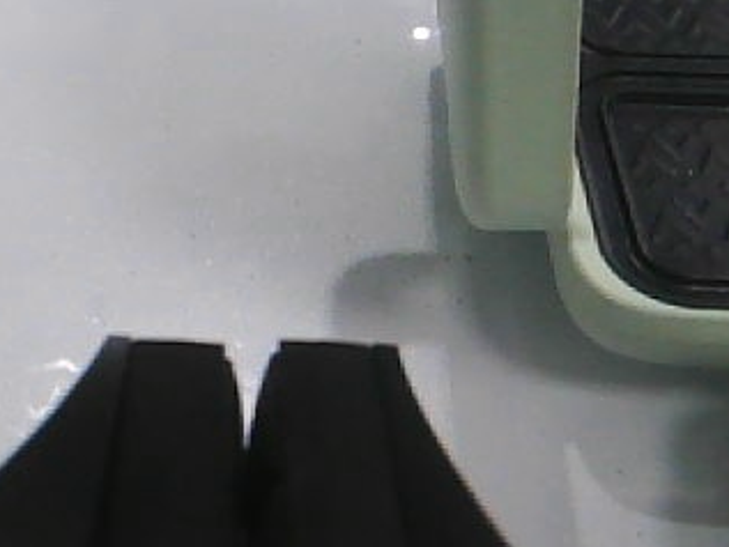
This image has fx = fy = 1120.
Q: Find the real distance, not the image one, between pixel [532, 58] and pixel [249, 460]. Answer in mm.
A: 212 mm
Q: Estimate how far from the lens pixel [286, 522] is. Answer in mm.
A: 87 mm
Q: What's the range from the camera to pixel [249, 460]? Answer in mm.
A: 101 mm
Q: Compare the depth of pixel [651, 299] and pixel [532, 58]; which is closer to the camera?
A: Pixel [532, 58]
Q: If I'm looking through this camera, how far away is pixel [647, 247]? Answer in mm.
A: 396 mm
